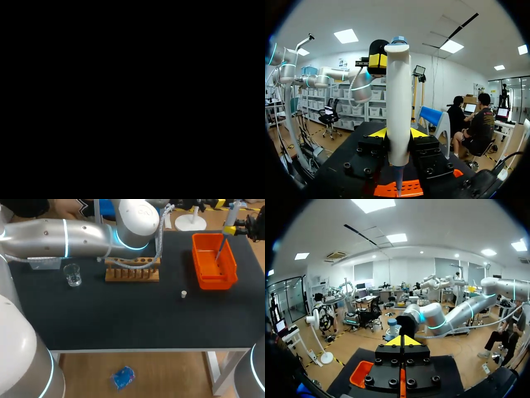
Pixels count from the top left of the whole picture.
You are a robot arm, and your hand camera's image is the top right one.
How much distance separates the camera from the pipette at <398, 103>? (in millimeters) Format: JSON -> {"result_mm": 82}
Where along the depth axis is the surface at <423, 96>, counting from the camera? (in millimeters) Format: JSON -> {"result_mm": 2329}
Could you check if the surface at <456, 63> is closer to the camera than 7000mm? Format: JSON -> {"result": true}
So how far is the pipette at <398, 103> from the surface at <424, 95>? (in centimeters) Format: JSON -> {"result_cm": 281.8}
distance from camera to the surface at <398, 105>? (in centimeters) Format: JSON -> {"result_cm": 8.2}
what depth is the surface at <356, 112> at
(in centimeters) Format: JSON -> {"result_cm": 202.0}
